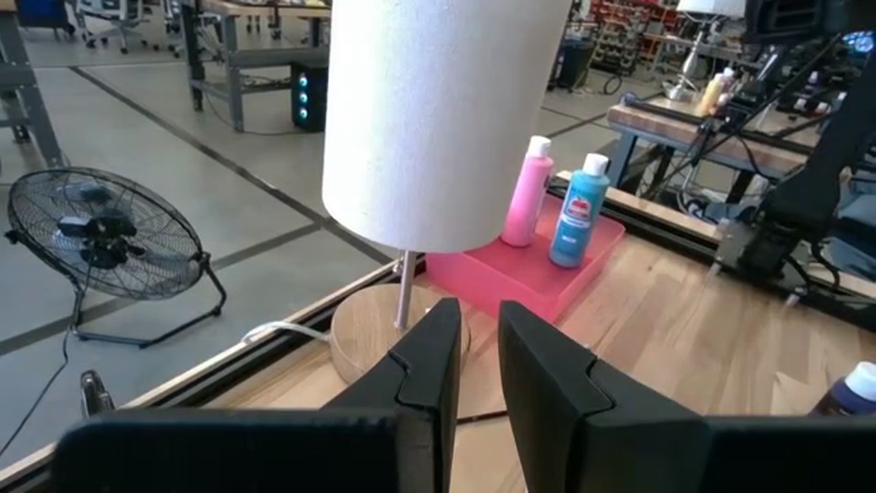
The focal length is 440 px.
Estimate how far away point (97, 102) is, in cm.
366.9
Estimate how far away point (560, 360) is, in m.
0.07
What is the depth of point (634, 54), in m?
5.30
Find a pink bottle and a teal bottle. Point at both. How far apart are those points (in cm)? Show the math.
Pink bottle: pixel (527, 193), depth ≈ 64.3 cm
Teal bottle: pixel (582, 211), depth ≈ 60.2 cm
Gap across the image ≈ 7.3 cm
Depth gap = 64.3 - 60.2 = 4.1 cm
Straight-line distance = √(gap across the image² + depth gap²) = √(7.3² + 4.1²) = 8.4 cm
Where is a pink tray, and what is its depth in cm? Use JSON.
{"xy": [534, 264], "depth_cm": 64.8}
